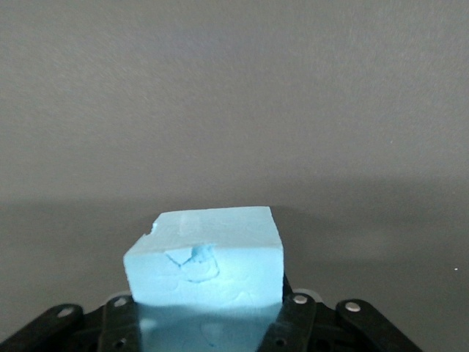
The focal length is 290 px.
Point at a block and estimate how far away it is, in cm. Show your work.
Position in the image: (206, 271)
Edge pixels: (127, 279), (282, 279)
Size in the image = 282 - 127 = 155 px
Actual size ≈ 6.1 cm
Distance from the camera = focal length × actual size / size in the image = 290 × 6.1 / 155 = 11.4 cm
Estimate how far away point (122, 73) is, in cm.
15.8
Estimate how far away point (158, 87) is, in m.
0.159
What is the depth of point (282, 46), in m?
0.155
